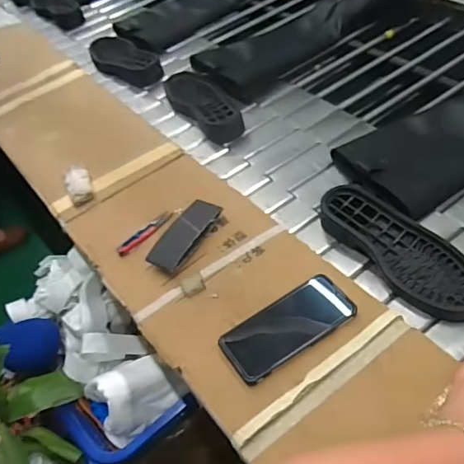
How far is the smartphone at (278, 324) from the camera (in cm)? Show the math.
Opposite edges: (231, 365), (341, 290)
True span across the view ~ 16.5 cm
Apparent span = sqrt((341 - 231)**2 + (365 - 290)**2) = 133 px
Focal length ~ 490 px
Depth = focal length * true span / apparent span = 490 * 16.5 / 133 = 60.8 cm
